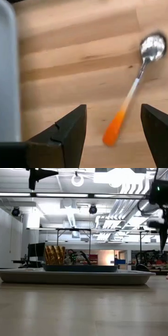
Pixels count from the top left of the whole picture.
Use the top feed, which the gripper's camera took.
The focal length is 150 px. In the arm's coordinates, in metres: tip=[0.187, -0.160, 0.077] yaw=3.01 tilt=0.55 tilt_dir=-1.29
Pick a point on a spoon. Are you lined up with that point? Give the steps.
Spoon: at (123, 109)
Going straight down, the gripper lands at: (126, 107)
Gap right in the picture ~ -0.004 m
Gap up in the picture ~ -0.002 m
Picture right, in the arm's axes = (cos(yaw), sin(yaw)) = (cos(3.01), sin(3.01)) = (-0.991, 0.131)
Picture up, in the arm's axes = (-sin(yaw), cos(yaw)) = (-0.131, -0.991)
Move = gap right * picture right + gap up * picture up = -0.004 * (-0.991, 0.131) + (-0.002) * (-0.131, -0.991) = (0.004, 0.001) m
Goal = tip + move = (0.187, -0.160) + (0.004, 0.001) = (0.191, -0.159) m
Distance to move = sqrt(0.004**2 + 0.001**2) = 0.004 m
Lined up (within 0.02 m)? 0.004 < 0.02, so yes
